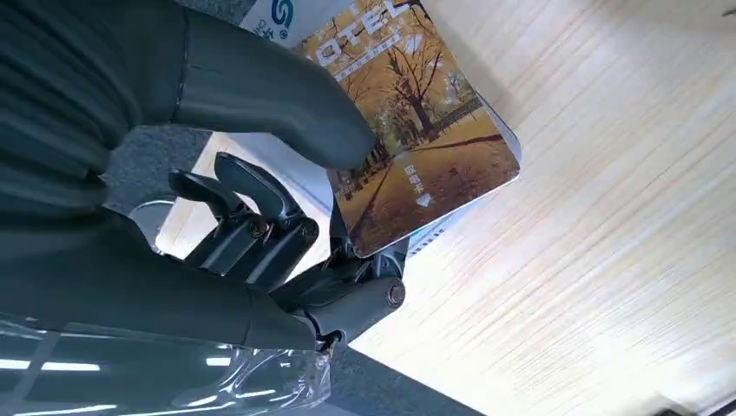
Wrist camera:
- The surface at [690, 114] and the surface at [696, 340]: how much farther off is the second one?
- 8.1 cm
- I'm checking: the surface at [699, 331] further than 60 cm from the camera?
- no
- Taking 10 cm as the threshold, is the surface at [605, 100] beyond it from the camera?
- yes
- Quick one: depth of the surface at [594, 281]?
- 23.5 cm
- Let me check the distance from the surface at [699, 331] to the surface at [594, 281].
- 9.7 cm
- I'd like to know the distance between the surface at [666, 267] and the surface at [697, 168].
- 6.8 cm
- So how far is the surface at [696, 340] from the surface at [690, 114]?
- 17.6 cm
